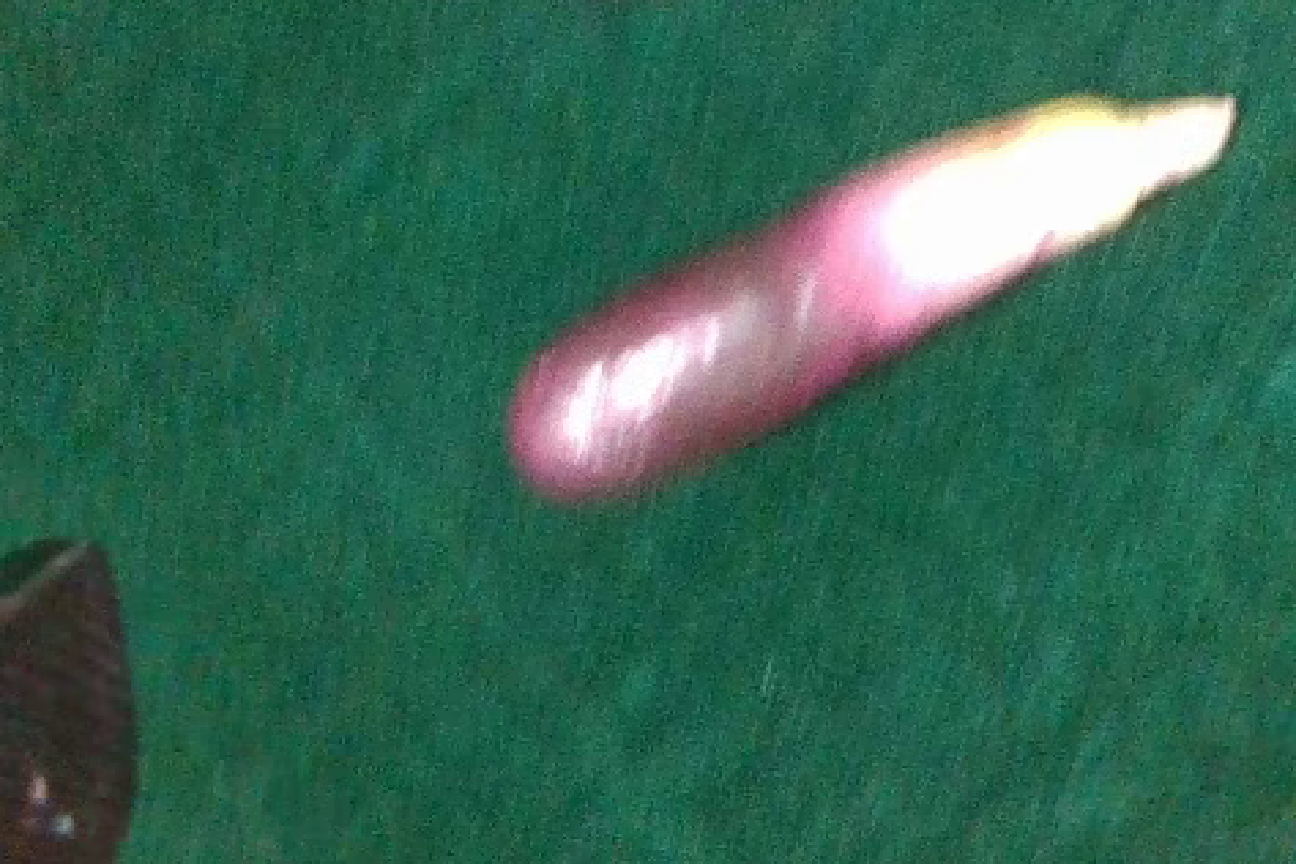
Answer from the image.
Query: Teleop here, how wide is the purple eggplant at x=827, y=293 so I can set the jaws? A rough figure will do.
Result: Around 39 mm across.
